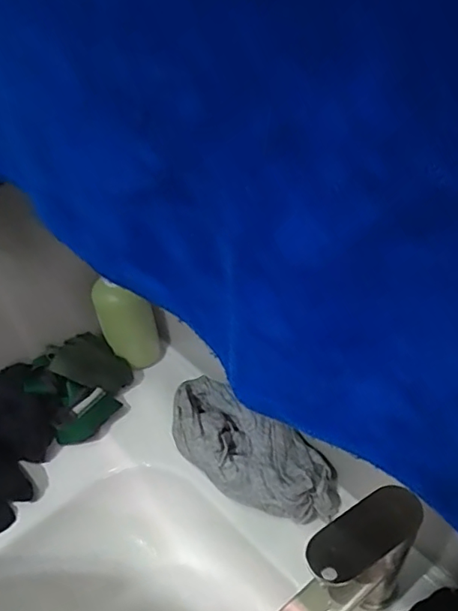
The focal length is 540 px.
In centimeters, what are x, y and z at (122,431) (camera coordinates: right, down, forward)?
(-13.9, 16.7, 69.3)

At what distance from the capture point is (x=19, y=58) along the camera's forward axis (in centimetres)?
37.2

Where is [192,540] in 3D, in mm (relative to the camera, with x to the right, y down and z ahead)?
(-46, 294, 638)

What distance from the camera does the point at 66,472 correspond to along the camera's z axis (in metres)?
0.653

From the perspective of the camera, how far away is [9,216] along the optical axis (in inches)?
24.56

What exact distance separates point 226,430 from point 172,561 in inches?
7.43

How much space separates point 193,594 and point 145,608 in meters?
0.061

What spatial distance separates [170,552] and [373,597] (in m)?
0.262

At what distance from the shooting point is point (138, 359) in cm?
76.3

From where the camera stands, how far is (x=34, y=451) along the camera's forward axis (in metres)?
0.658

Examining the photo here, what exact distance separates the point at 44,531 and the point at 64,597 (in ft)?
0.289

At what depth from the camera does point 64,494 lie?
62.7 centimetres

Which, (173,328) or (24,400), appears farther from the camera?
(173,328)

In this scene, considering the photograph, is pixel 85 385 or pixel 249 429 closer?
pixel 249 429

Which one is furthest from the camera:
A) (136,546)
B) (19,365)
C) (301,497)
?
(19,365)

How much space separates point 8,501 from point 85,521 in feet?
0.293

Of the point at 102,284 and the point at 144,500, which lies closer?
the point at 144,500

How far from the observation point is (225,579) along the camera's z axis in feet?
2.062

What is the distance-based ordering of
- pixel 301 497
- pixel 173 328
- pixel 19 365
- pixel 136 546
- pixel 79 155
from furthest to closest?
pixel 173 328, pixel 19 365, pixel 136 546, pixel 301 497, pixel 79 155

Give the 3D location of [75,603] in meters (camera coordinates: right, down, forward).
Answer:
(-0.186, 0.360, 0.610)

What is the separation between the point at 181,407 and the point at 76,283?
22.8 centimetres

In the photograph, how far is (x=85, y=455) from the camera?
670 millimetres

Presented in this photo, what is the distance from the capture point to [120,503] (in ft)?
2.064
